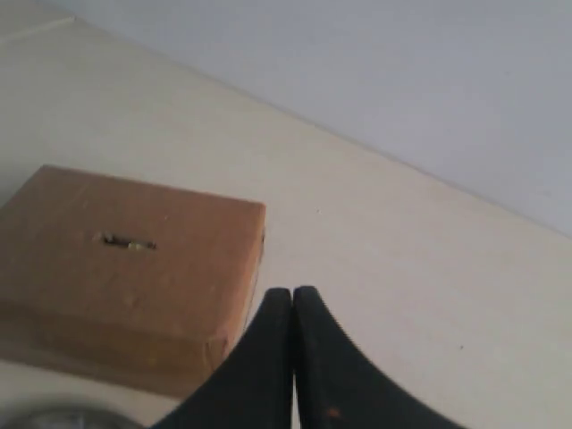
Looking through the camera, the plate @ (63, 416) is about 12in away.
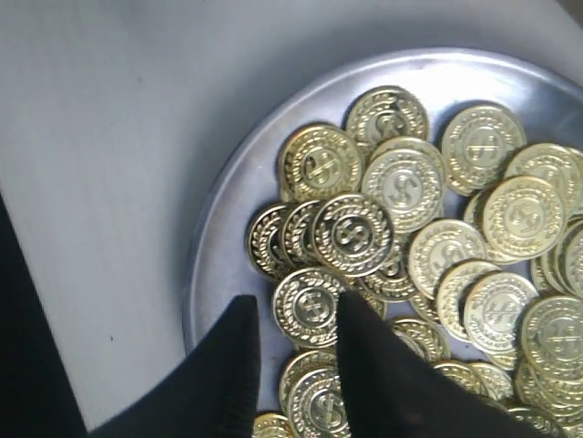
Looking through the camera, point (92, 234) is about 7in away.
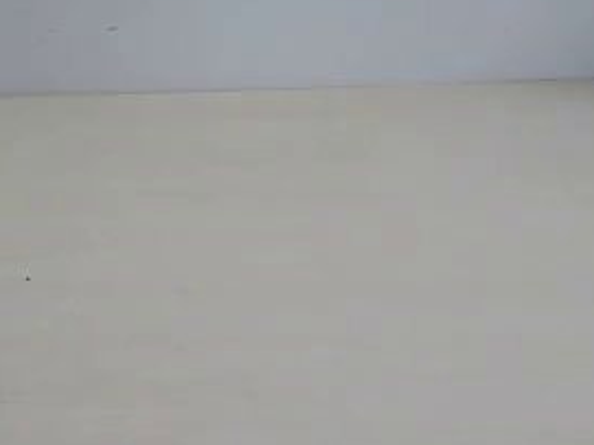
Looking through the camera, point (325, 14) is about 26in away.
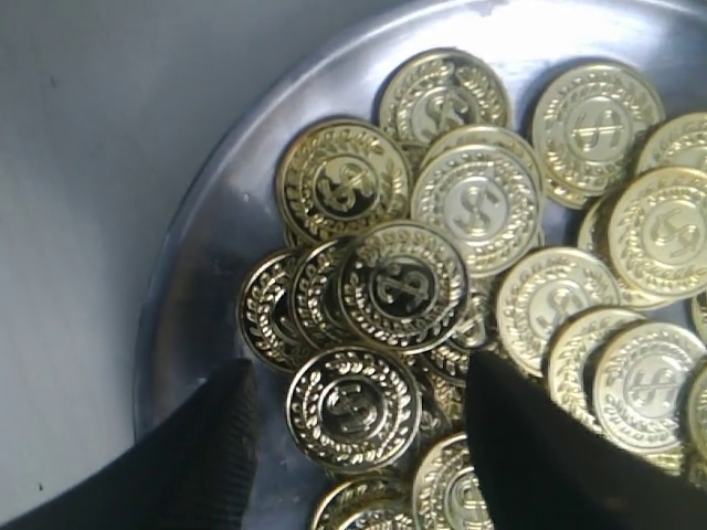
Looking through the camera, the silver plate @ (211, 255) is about 5in away.
